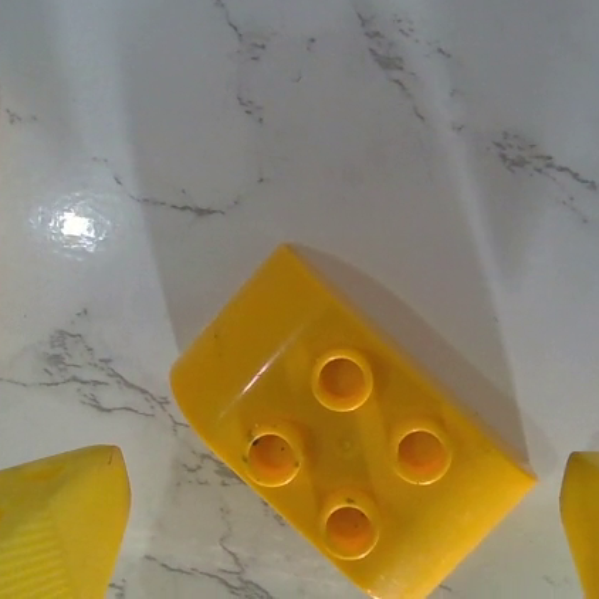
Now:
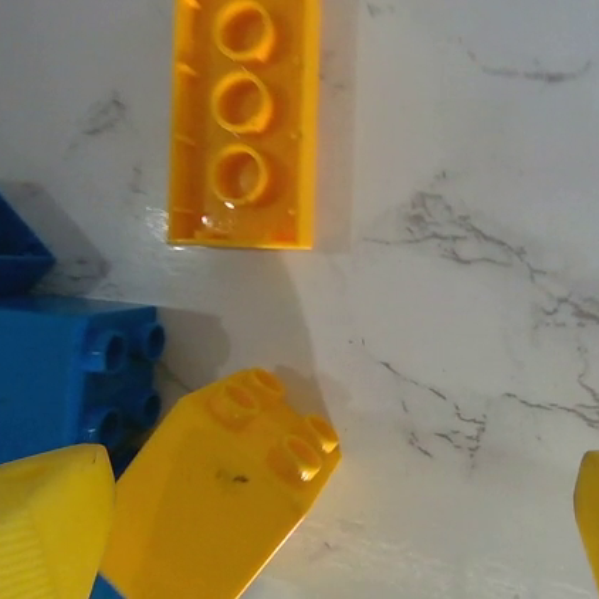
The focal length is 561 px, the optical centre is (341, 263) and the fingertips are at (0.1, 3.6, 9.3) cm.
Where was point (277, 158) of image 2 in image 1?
out of view
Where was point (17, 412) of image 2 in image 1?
out of view
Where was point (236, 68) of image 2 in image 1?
out of view
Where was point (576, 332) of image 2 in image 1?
[220, 491]
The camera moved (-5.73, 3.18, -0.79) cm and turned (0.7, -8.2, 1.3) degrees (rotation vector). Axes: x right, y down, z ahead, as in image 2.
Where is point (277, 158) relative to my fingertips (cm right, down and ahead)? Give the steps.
In image 1: out of view, so can't triangulate
Depth ~ 12.0 cm
Right of the camera = (x - centre x) * depth / focal length = (277 - 341) * 12.0 / 561 = -1.4 cm
Down from the camera = (y - centre y) * depth / focal length = (158 - 263) * 12.0 / 561 = -2.2 cm
Offset = (right, down, depth) - fingertips = (-1.4, -2.2, 12.0) - (0.1, 3.6, 9.3) = (-1.5, -5.8, 2.7) cm
Is that point where the fingertips would close? no
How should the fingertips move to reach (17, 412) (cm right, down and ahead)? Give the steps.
In image 1: out of view, so can't triangulate
Depth ~ 11.1 cm
Right of the camera = (x - centre x) * depth / focal length = (17 - 341) * 11.1 / 561 = -6.4 cm
Down from the camera = (y - centre y) * depth / focal length = (412 - 263) * 11.1 / 561 = 2.9 cm
Offset = (right, down, depth) - fingertips = (-6.4, 2.9, 11.1) - (0.1, 3.6, 9.3) = (-6.5, -0.7, 1.8) cm
Is that point where the fingertips would close? no
